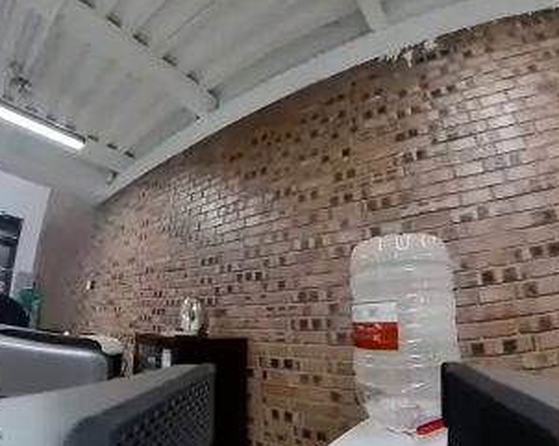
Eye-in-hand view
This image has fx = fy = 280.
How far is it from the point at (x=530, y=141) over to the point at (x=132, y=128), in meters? They're about 3.222 m apart.
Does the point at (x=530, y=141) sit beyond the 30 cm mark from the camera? yes
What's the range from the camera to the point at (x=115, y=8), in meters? About 1.488 m.
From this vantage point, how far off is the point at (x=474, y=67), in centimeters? Somewhere near 97.7 cm.
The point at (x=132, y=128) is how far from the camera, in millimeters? About 2734 mm.
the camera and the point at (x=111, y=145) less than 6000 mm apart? yes
